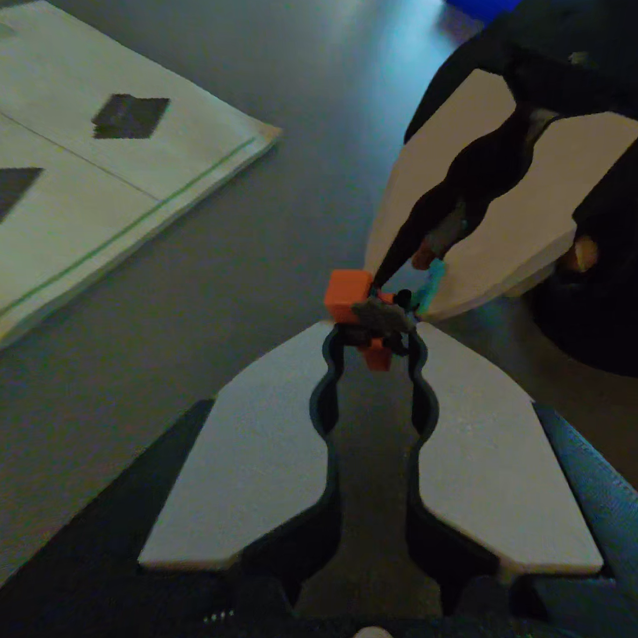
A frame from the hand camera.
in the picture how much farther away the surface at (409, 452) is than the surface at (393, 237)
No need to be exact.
4 cm

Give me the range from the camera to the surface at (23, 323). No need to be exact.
19 cm

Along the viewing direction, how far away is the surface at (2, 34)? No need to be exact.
30 cm

